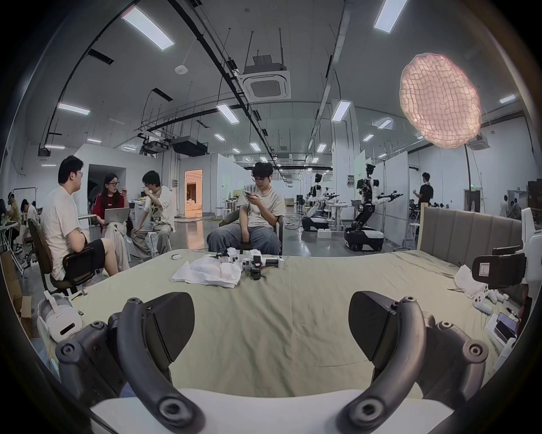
* **depth to the surface at x=208, y=345 (meters):** 0.31
* **closer to camera (the surface at x=236, y=169 vs the surface at x=375, y=109):** surface at x=375, y=109
* **the surface at x=280, y=118 range from camera (meters):** 6.43
